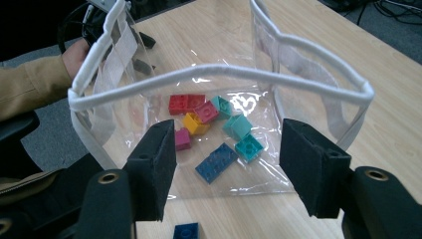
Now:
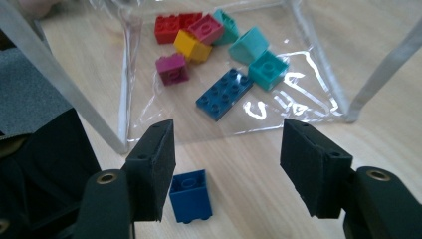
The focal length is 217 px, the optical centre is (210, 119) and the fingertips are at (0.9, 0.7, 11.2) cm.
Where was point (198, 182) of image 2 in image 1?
[192, 233]
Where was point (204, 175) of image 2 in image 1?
[197, 227]
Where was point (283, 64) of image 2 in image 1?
[260, 146]
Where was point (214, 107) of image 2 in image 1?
[208, 173]
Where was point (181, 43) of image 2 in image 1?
[188, 122]
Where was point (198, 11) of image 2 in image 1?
[202, 93]
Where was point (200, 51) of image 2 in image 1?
[201, 129]
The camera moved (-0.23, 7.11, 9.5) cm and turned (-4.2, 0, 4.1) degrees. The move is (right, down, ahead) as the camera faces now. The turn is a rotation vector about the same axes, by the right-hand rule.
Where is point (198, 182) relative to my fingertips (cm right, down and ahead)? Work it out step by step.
In image 1: (192, 233)
Lens distortion: small
Corrected for the turn = (192, 233) rotated by (4.2, 0, -4.1) degrees = (200, 214)
Disparity in y = 214 − 182 = 32 px
Pixels from centre = 214 − 119 = 95 px
Depth = (focal length × move down − pixels from centre × move ahead) ÷ disparity = (217 × 7.11 − 95 × 9.5) ÷ 32 = (1542.87 − 902.5) ÷ 32 = 640.37 ÷ 32 = 20.0 cm
Right of the camera = (x − centre x) × depth ÷ focal length = (198 − 210) × 20.0 ÷ 217 = -1.1 cm
Down from the camera = (y − centre y) × depth ÷ focal length = (182 − 119) × 20.0 ÷ 217 = 5.8 cm
From the fingertips = (right, down, depth) − fingertips = (-1.1, 5.8, 20.0) − (0.9, 0.7, 11.2) = (-2.0, 5.1, 8.8) cm
If I closed now, would that point be between the fingertips? no
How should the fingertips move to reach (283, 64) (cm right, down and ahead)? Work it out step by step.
In image 1: (260, 146)
Lens distortion: small
Corrected for the turn = (260, 146) rotated by (4.2, 0, -4.1) degrees = (261, 126)
Disparity in y = 126 − 64 = 62 px
Pixels from centre = 126 − 119 = 7 px
Depth = (focal length × move down − pixels from centre × move ahead) ÷ disparity = (217 × 7.11 − 7 × 9.5) ÷ 62 = (1542.87 − 66.5) ÷ 62 = 1476.37 ÷ 62 = 23.8 cm
Right of the camera = (x − centre x) × depth ÷ focal length = (283 − 210) × 23.8 ÷ 217 = 8.0 cm
Down from the camera = (y − centre y) × depth ÷ focal length = (64 − 119) × 23.8 ÷ 217 = -6.0 cm
From the fingertips = (right, down, depth) − fingertips = (8.0, -6.0, 23.8) − (0.9, 0.7, 11.2) = (7.1, -6.7, 12.6) cm
If I closed now, would that point be between the fingertips? no
